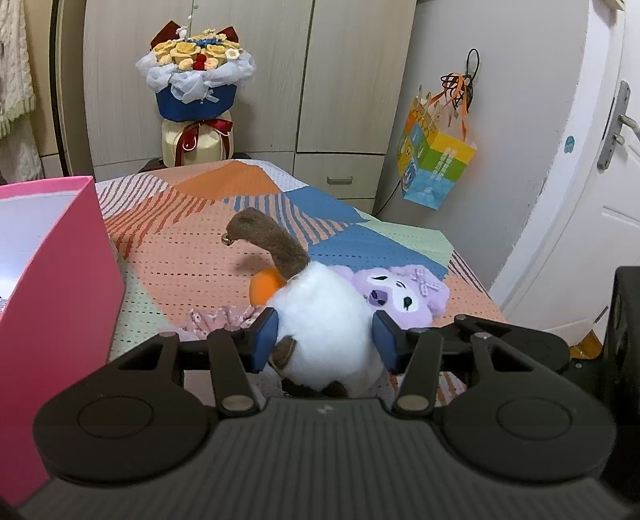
### I want the one farther from the camera, the patterned orange-and-blue bedspread near <192, 256> or the point at <341, 372>. Tell me briefly.
The patterned orange-and-blue bedspread near <192, 256>, I'd say.

### Is the camera closer to the point at <473, 356> than to the point at <519, 69>?
yep

### How much is the distance from the point at <520, 321> to the point at <525, 138> (centimetres)? Tell me briefly.
About 53.4cm, straight-line.

### Which object, the point at <238, 398> or the point at <525, 138>, has more distance to the camera? Answer in a sentence.
The point at <525, 138> sits farther back.

